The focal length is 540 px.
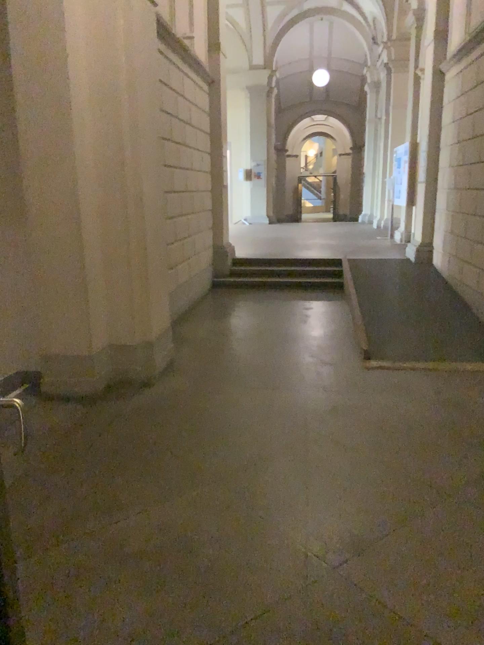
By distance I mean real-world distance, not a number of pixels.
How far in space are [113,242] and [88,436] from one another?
1.45 metres

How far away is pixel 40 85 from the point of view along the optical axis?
11.5 feet

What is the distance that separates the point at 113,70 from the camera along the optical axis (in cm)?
374

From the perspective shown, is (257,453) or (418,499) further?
(257,453)

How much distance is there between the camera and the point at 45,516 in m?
2.50

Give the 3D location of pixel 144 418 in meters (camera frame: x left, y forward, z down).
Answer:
(0.65, 3.61, 0.69)

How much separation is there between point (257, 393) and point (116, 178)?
1.89 m

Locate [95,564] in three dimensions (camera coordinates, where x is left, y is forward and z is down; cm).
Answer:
(59, 217, 100)

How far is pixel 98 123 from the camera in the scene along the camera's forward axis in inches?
150

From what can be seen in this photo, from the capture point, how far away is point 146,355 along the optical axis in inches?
167

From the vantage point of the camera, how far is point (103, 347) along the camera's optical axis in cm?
405

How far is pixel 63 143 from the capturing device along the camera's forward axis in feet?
11.6

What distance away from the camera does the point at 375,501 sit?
262 centimetres

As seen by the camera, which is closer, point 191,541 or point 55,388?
point 191,541

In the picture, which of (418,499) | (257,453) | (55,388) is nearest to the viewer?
(418,499)

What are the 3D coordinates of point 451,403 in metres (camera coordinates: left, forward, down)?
(-1.49, 3.82, 0.62)

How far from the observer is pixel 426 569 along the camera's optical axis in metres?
2.15

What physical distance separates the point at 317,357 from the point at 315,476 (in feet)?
6.81

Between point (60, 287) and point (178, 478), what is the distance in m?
1.69

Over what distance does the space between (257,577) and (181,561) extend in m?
0.32

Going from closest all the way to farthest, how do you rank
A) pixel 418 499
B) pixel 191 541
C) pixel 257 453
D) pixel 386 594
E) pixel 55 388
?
pixel 386 594 → pixel 191 541 → pixel 418 499 → pixel 257 453 → pixel 55 388

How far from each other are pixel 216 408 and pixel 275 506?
128cm

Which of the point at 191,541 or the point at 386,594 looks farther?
the point at 191,541
